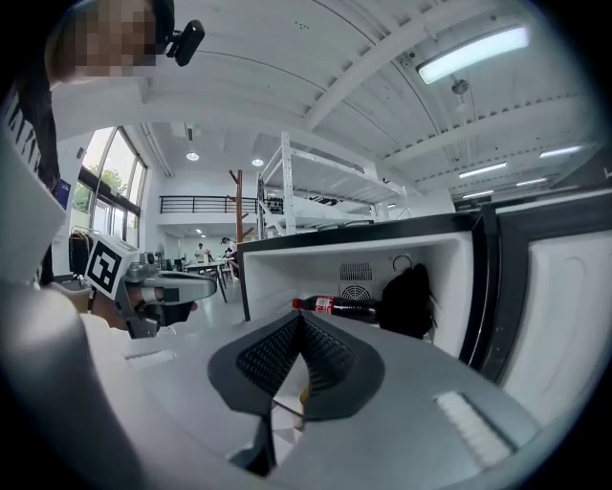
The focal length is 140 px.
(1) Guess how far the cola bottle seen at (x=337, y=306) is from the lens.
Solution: 0.33 metres
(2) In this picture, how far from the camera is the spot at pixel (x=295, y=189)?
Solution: 1.54 metres
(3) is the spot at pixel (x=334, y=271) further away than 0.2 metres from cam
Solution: yes
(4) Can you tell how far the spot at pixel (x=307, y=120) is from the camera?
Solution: 1.53 metres
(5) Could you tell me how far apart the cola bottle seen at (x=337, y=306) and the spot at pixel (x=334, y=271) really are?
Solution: 0.11 metres
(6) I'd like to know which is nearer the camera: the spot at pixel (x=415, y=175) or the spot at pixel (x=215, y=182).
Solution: the spot at pixel (x=415, y=175)
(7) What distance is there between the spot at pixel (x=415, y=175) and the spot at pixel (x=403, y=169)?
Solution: 0.58 metres
